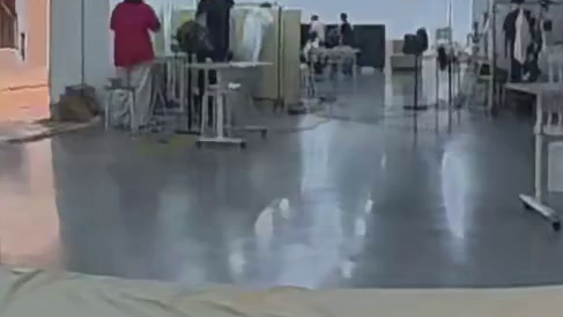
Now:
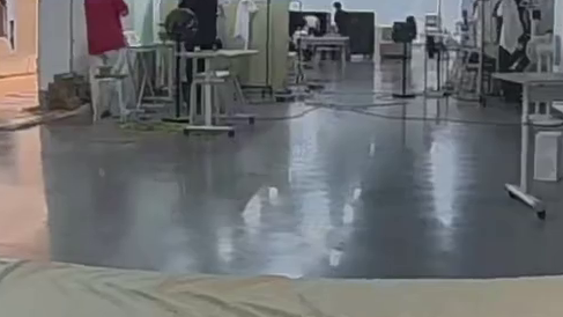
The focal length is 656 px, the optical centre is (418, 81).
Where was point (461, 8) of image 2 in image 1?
[472, 19]
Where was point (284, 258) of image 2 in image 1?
[297, 269]
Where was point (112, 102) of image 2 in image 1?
[124, 114]
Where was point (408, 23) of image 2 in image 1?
[419, 35]
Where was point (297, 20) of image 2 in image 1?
[308, 32]
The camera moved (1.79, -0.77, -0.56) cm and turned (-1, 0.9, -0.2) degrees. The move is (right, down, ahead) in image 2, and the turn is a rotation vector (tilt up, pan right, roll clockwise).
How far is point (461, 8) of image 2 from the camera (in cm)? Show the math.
In image 1: (472, 19)
Lens distortion: small
Corrected for the turn = (472, 19) rotated by (1, -0.9, 0.2) degrees = (462, 8)
Parallax in x = 462 - 461 = 1 px, too small to triangulate
Depth ≈ 744.5 cm
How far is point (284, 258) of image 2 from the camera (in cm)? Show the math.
In image 1: (297, 269)
Lens distortion: too large to triangulate
Depth ≈ 278.3 cm
